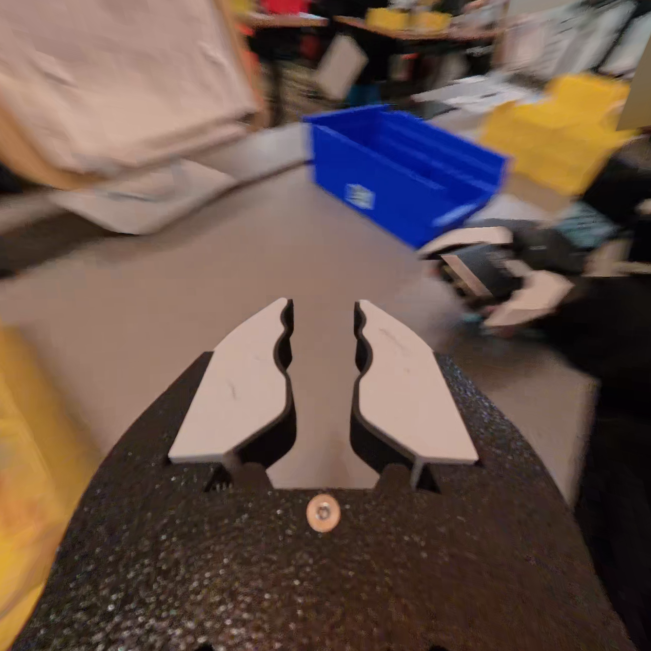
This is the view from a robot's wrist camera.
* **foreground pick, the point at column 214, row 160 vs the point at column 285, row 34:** The point at column 214, row 160
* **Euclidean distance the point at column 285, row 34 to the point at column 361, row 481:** 247.9 centimetres
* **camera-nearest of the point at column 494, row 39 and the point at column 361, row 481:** The point at column 361, row 481
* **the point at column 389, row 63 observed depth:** 285.7 centimetres
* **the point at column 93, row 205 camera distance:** 41.4 centimetres
